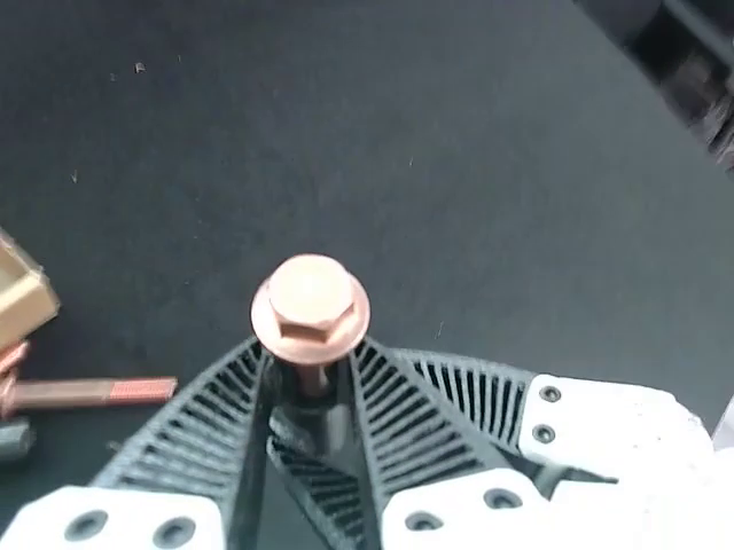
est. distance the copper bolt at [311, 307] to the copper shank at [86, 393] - 20.4 cm
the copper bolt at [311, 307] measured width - 2.3 cm
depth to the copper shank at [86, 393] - 25.5 cm
